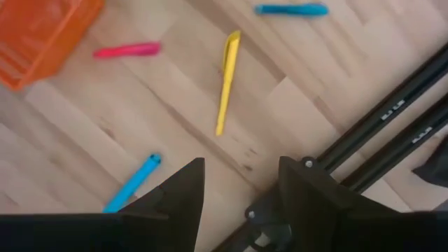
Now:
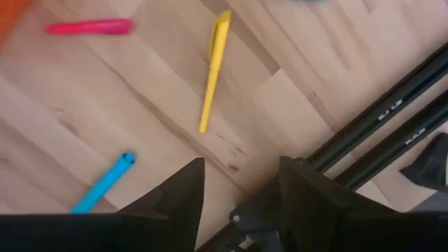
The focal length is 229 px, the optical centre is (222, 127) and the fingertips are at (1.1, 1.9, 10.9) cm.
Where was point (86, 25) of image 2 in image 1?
[124, 49]
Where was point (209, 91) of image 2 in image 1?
[224, 100]
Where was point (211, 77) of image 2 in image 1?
[224, 87]
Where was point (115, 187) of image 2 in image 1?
[143, 185]
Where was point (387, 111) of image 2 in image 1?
[390, 111]
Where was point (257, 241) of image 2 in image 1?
[271, 236]
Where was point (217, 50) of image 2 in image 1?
[229, 63]
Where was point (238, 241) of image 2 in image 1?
[253, 237]
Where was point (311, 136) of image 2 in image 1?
[319, 137]
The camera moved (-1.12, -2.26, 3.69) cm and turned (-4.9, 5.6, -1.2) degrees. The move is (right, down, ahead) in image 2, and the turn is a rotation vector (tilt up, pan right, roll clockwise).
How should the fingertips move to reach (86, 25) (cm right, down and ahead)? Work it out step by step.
In image 1: (124, 49)
Lens distortion: small
Without the rotation = (124, 49) rotated by (4.9, -5.6, 1.2) degrees = (94, 19)
Disparity in x = 94 - 86 = 8 px, too small to triangulate
Estimated depth ≈ 23.0 cm
Right of the camera ≈ -13.8 cm
Down from the camera ≈ -10.4 cm
Offset = (right, down, depth) - fingertips = (-13.8, -10.4, 23.0) - (1.1, 1.9, 10.9) = (-14.9, -12.3, 12.1) cm
Between the fingers? no
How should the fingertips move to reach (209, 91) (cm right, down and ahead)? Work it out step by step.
In image 1: (224, 100)
Lens distortion: small, but there's too little parallax to triangulate reliably
Estimated depth ≈ 26.0 cm
Right of the camera = (x - centre x) · depth / focal length = (209 - 222) · 26.0 / 229 = -1.5 cm
Down from the camera = (y - centre y) · depth / focal length = (91 - 127) · 26.0 / 229 = -4.1 cm
Offset = (right, down, depth) - fingertips = (-1.5, -4.1, 26.0) - (1.1, 1.9, 10.9) = (-2.6, -6.0, 15.1) cm
Between the fingers? no
